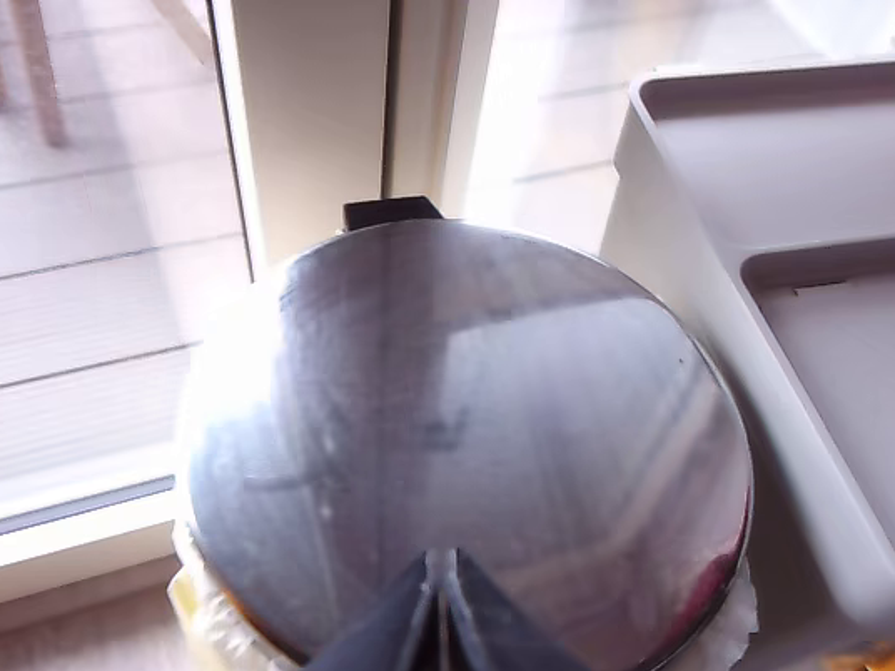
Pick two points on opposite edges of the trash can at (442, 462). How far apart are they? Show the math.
True size ~ 28.6 cm
Endpoints: (178, 457), (751, 468)
Size in the image = sqrt((751 - 178)**2 + (468 - 457)**2) = 573 px
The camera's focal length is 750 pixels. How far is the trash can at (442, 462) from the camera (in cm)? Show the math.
Depth = focal length * true size / size in the image = 750 * 28.6 / 573 = 37.4 cm
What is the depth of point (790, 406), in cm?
39.4
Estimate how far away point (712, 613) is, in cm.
35.2
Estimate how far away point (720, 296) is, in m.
0.445
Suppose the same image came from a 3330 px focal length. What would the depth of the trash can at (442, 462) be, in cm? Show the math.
Depth = focal length * true size / size in the image = 3330 * 28.6 / 573 = 166.2 cm
